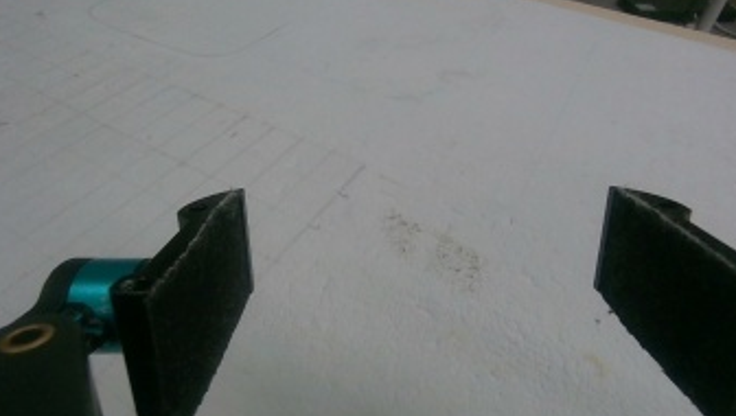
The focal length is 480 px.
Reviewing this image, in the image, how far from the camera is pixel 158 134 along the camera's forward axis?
255 mm

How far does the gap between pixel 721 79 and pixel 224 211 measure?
1.171ft

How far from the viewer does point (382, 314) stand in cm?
18.1

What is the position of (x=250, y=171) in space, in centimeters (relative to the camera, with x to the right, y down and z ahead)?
(-5.8, -1.8, 23.5)

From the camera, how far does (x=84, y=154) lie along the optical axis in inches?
9.50

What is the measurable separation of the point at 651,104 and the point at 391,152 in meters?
0.173

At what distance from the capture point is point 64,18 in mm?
349

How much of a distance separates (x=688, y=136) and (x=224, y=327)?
283 millimetres

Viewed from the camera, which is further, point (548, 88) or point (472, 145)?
point (548, 88)

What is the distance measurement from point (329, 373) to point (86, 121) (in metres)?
0.201

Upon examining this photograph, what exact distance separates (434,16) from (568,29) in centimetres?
10.3

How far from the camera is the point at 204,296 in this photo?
8.0cm

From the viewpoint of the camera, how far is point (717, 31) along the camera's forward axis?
1805 mm

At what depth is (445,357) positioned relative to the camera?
0.556 feet

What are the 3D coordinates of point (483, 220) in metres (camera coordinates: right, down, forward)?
(0.053, 0.005, 0.217)

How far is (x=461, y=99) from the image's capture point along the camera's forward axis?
28.6 centimetres

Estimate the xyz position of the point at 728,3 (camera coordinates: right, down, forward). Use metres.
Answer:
(1.486, -0.844, 1.913)

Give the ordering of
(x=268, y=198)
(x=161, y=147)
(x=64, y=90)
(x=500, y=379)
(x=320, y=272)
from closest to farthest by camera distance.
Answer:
(x=500, y=379), (x=320, y=272), (x=268, y=198), (x=161, y=147), (x=64, y=90)

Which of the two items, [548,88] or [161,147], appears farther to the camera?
[548,88]

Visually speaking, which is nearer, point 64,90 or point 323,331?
point 323,331

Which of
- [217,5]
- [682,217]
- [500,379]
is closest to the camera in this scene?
[682,217]

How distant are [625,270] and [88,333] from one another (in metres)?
0.093

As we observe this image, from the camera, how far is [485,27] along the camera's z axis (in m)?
0.357
